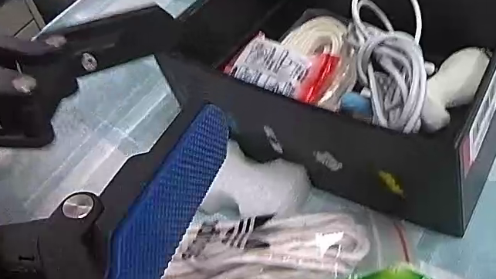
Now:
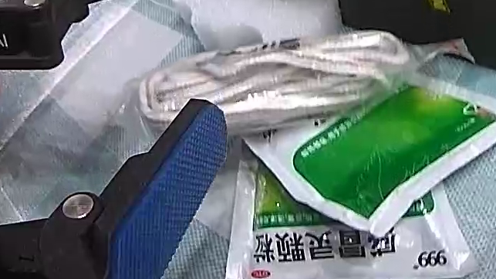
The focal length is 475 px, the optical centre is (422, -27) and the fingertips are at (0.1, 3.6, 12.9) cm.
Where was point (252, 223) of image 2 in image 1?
out of view
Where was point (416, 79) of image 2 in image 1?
[377, 256]
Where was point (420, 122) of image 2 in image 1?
out of view
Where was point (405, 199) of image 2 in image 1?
out of view
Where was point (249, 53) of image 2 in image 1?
[226, 240]
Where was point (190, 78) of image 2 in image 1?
[177, 268]
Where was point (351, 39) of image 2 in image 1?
[315, 238]
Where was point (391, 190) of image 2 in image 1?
out of view
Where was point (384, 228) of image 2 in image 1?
out of view
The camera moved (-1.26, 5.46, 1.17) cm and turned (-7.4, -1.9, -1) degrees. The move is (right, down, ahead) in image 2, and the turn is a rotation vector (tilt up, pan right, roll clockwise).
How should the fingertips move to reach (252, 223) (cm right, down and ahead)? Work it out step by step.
Match in image 1: out of view, so can't triangulate
Depth ≈ 13.9 cm
Right of the camera ≈ -5.8 cm
Down from the camera ≈ 8.6 cm
From the fingertips = (right, down, depth) - fingertips = (-5.8, 8.6, 13.9) - (0.1, 3.6, 12.9) = (-5.9, 5.0, 1.0) cm
Would the fingertips close on that exact spot? no
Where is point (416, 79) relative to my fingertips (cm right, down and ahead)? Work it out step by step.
Match in image 1: (377, 256)
Lens distortion: too large to triangulate
Depth ≈ 19.2 cm
Right of the camera = (x - centre x) · depth / focal length = (416 - 422) · 19.2 / 475 = -0.2 cm
Down from the camera = (y - centre y) · depth / focal length = (79 - (-27)) · 19.2 / 475 = 4.3 cm
From the fingertips = (right, down, depth) - fingertips = (-0.2, 4.3, 19.2) - (0.1, 3.6, 12.9) = (-0.3, 0.7, 6.3) cm
Would the fingertips close on that exact spot? no
